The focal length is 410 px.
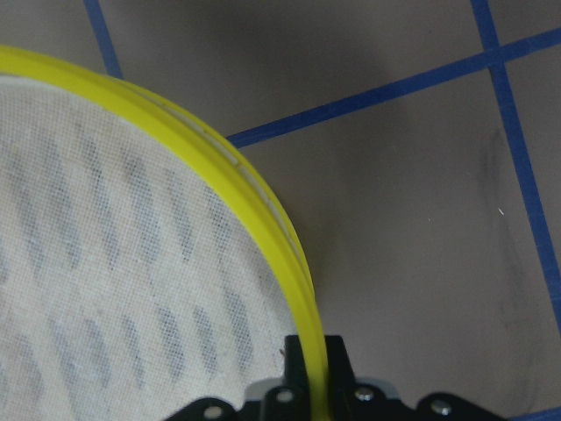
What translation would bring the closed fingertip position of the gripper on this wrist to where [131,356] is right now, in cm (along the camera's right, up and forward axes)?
(-7.7, -0.3, 1.2)

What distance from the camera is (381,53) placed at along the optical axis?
0.856 ft

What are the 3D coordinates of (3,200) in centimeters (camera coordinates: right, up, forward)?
(-11.0, 0.3, 15.7)

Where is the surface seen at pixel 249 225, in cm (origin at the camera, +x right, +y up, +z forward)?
(-1.1, -0.5, 12.1)

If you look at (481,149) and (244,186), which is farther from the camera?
(481,149)

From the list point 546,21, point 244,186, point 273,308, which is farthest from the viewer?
point 546,21

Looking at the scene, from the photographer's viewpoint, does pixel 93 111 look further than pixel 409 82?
No

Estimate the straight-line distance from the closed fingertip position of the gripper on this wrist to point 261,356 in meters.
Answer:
0.021

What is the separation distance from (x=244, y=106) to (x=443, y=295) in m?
0.183

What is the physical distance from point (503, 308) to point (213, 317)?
0.203 metres

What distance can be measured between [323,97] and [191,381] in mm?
186

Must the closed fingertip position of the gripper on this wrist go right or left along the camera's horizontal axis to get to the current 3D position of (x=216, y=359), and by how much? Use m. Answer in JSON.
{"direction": "left", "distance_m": 0.039}

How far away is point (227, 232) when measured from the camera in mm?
153

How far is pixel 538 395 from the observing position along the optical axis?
26.9cm

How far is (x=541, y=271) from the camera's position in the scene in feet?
0.862

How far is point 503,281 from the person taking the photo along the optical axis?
0.871 feet

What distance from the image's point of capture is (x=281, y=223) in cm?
13.7

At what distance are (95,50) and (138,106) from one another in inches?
7.94

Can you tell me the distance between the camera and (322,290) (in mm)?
277

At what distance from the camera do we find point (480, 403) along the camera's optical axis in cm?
27.3

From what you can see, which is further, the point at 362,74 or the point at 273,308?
the point at 362,74

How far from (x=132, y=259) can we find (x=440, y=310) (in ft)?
0.667

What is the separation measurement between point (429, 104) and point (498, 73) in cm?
4.7

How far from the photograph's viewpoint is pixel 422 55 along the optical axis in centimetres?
25.9

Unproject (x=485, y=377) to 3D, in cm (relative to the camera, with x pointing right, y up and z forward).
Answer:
(13.4, -11.4, 27.1)

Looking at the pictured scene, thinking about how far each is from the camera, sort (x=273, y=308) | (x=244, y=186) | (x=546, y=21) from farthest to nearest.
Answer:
1. (x=546, y=21)
2. (x=273, y=308)
3. (x=244, y=186)

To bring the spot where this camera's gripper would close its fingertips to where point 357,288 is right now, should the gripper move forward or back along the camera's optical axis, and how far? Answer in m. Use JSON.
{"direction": "forward", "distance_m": 0.115}
